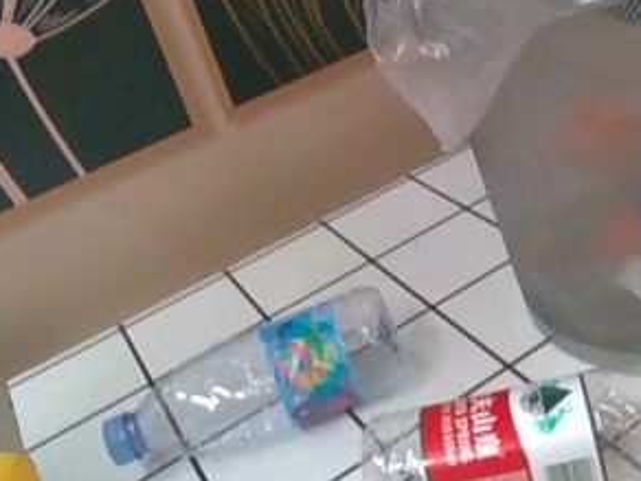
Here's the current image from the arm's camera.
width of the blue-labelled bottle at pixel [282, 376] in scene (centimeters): 7.0
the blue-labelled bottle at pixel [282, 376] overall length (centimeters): 19.6
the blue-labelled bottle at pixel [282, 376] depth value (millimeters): 545
